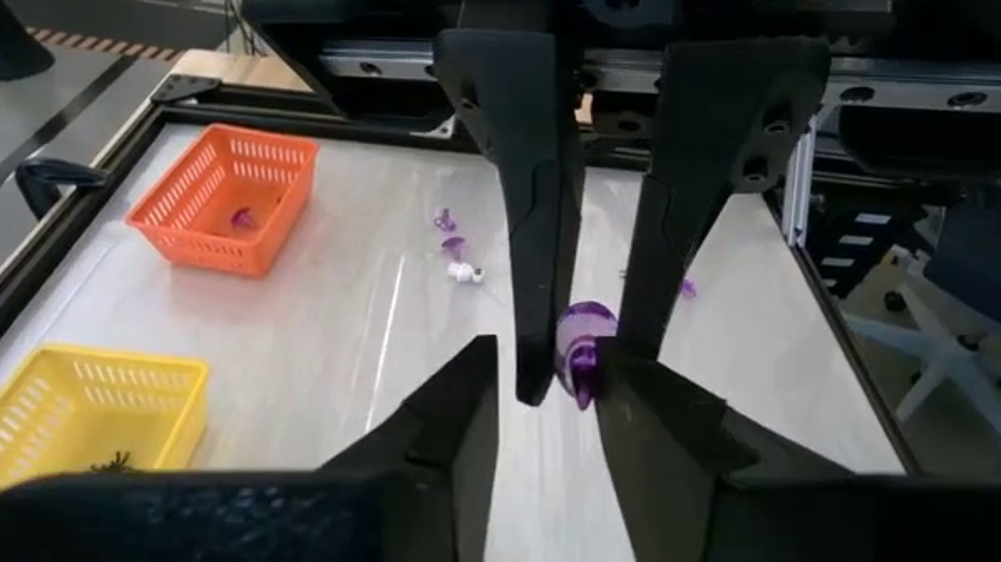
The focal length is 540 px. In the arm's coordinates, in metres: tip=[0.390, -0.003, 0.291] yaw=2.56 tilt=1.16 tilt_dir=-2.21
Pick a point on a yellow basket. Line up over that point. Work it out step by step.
Yellow basket: pixel (91, 403)
Going straight down, the gripper lands at: (549, 365)
Error right in the image ≈ -0.265 m
Error up in the image ≈ 0.141 m, ignoring height (the point only appears below the landing spot because of the viewpoint)
Image right, in the arm's axes = (cos(yaw), sin(yaw)) = (cos(2.56), sin(2.56)) = (-0.836, 0.549)
Image up, in the arm's axes = (-sin(yaw), cos(yaw)) = (-0.549, -0.836)
Move = error right × image right + error up × image up = -0.265 × (-0.836, 0.549) + 0.141 × (-0.549, -0.836) = (0.144, -0.263) m
Goal = tip + move = (0.390, -0.003) + (0.144, -0.263) = (0.534, -0.266) m
Distance to move = √(0.144² + (-0.263)²) = 0.300 m
Already lined up (within 0.02 m)? 0.300 ≥ 0.02, so no
